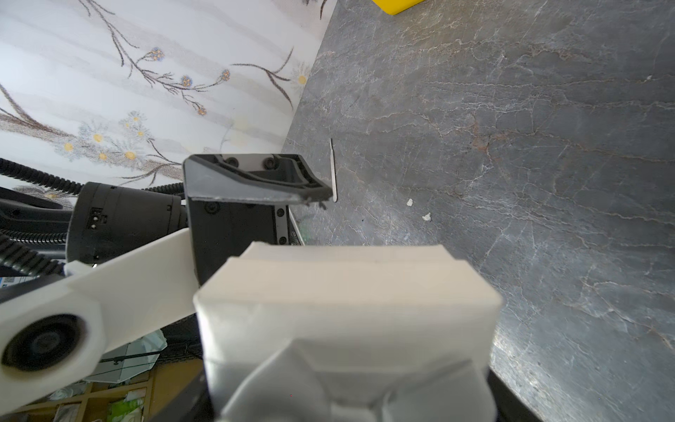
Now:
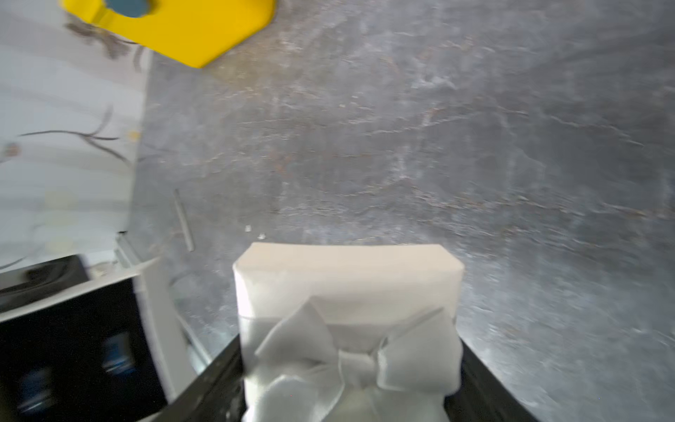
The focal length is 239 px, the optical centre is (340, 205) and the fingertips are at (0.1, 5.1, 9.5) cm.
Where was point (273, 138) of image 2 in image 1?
[481, 107]
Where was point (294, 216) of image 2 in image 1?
[486, 211]
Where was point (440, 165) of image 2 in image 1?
out of view
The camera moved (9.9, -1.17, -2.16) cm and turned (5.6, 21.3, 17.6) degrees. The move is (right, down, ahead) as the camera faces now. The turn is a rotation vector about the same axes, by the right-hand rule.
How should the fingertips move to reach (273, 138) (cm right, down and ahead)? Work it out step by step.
Match in image 1: (481, 107)
Lens distortion: small
Corrected for the turn = (481, 107) rotated by (-5.6, -21.3, -17.6) degrees = (351, 122)
Parallax in x = 351 - 273 = 78 px
Pixels from centre = 351 - 340 = 11 px
Depth = (focal length * move right - pixels from centre * move ahead) / parallax = (239 * 9.9 - 11 * (-2.16)) / 78 = (2366.1 - (-23.76)) / 78 = 2389.86 / 78 = 30.6 cm
Right of the camera: about -8.6 cm
Down from the camera: about -8.0 cm
From the fingertips = (right, down, depth) - fingertips = (-8.6, -8.0, 30.6) - (0.1, 5.1, 9.5) = (-8.7, -13.1, 21.1) cm
If I closed now, would that point be between the fingertips? no
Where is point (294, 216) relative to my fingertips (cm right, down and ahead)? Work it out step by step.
Match in image 1: (486, 211)
Lens distortion: small
Corrected for the turn = (486, 211) rotated by (-5.6, -21.3, -17.6) degrees = (383, 206)
Parallax in x = 383 - 294 = 89 px
Pixels from centre = 383 - 340 = 43 px
Depth = (focal length * move right - pixels from centre * move ahead) / parallax = (239 * 9.9 - 43 * (-2.16)) / 89 = (2366.1 - (-92.88)) / 89 = 2458.98 / 89 = 27.6 cm
Right of the camera = (x - centre x) * depth / focal length = (294 - 340) * 27.6 / 239 = -5.3 cm
Down from the camera = (y - centre y) * depth / focal length = (216 - 205) * 27.6 / 239 = 1.3 cm
From the fingertips = (right, down, depth) - fingertips = (-5.3, 1.3, 27.6) - (0.1, 5.1, 9.5) = (-5.4, -3.8, 18.1) cm
If I closed now, would that point be between the fingertips? no
